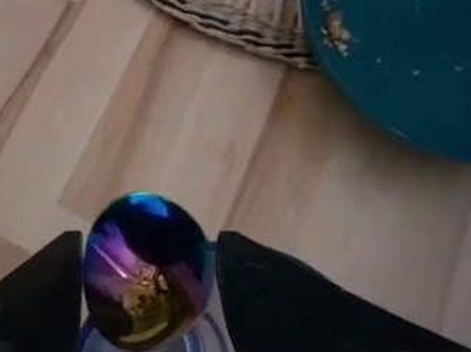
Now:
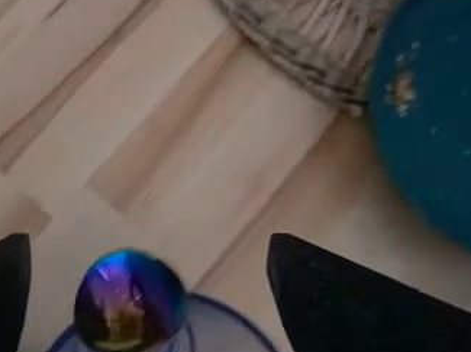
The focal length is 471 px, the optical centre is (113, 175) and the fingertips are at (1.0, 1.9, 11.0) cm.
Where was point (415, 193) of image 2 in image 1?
[384, 122]
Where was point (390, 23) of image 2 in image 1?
out of view
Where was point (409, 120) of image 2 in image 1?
[353, 58]
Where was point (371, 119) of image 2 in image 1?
[319, 64]
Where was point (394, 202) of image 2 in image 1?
[367, 140]
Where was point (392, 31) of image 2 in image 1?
out of view
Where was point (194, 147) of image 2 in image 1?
[158, 136]
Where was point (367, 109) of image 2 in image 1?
[311, 57]
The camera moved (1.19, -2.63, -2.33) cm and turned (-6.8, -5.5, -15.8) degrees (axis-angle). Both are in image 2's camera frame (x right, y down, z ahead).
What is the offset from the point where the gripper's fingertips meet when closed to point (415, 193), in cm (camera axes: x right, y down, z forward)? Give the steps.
Match in image 1: (384, 122)
Lens distortion: small
Corrected for the turn = (384, 122) rotated by (6.8, 5.5, 15.8) degrees = (464, 149)
Parallax in x = 464 - 415 = 49 px
Pixels from centre = 464 - 113 = 351 px
Depth = (focal length * move right - pixels from centre * move ahead) / parallax = (471 * 1.19 - 351 * (-2.33)) / 49 = (560.49 - (-817.83)) / 49 = 1378.32 / 49 = 28.1 cm
Right of the camera: about 18.2 cm
Down from the camera: about 1.1 cm
From the fingertips = (right, down, depth) - fingertips = (18.2, 1.1, 28.1) - (1.0, 1.9, 11.0) = (17.2, -0.8, 17.1) cm
Between the fingers? no
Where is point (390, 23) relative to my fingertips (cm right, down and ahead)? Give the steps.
Match in image 1: out of view, so can't triangulate
Depth: about 28.2 cm
Right of the camera: about 16.8 cm
Down from the camera: about -9.2 cm
From the fingertips = (right, down, depth) - fingertips = (16.8, -9.2, 28.2) - (1.0, 1.9, 11.0) = (15.8, -11.1, 17.2) cm
Between the fingers? no
